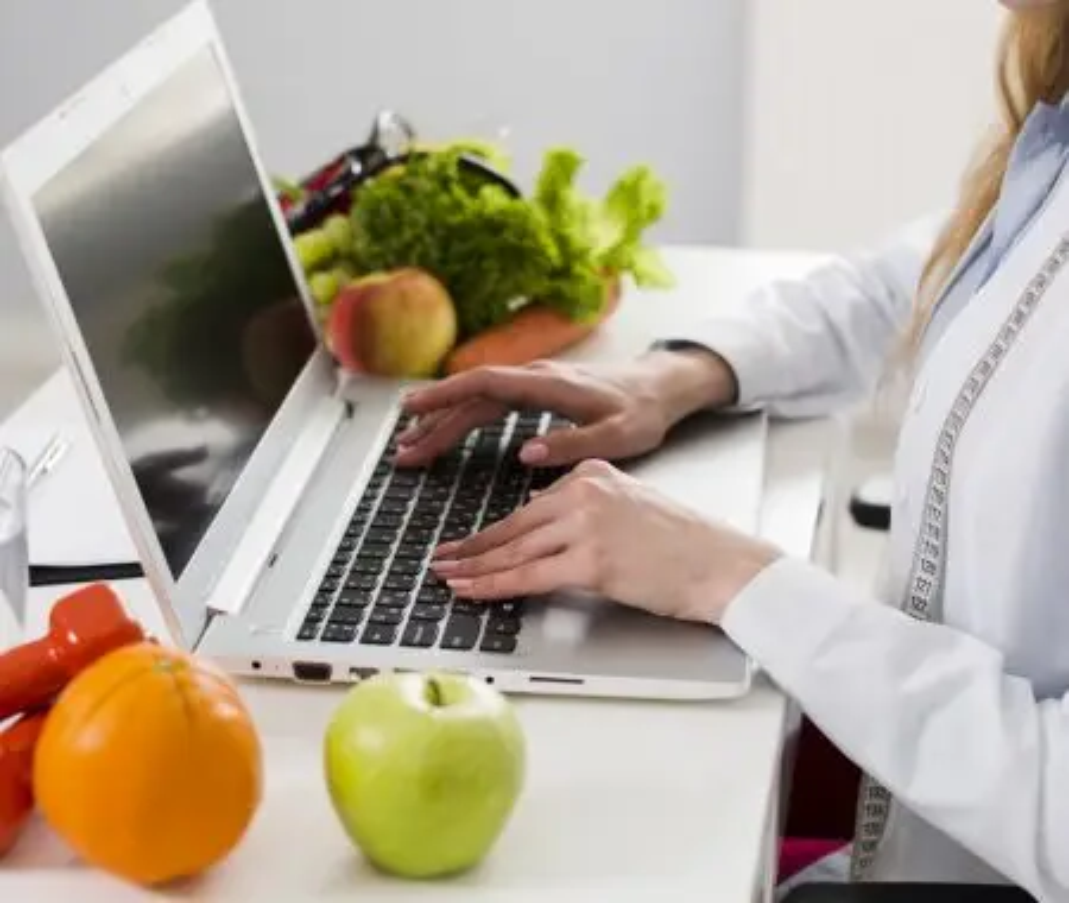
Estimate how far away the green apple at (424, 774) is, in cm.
87.6
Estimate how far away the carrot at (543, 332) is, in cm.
150.3
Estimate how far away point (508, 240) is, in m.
1.516
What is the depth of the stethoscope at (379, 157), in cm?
158.8
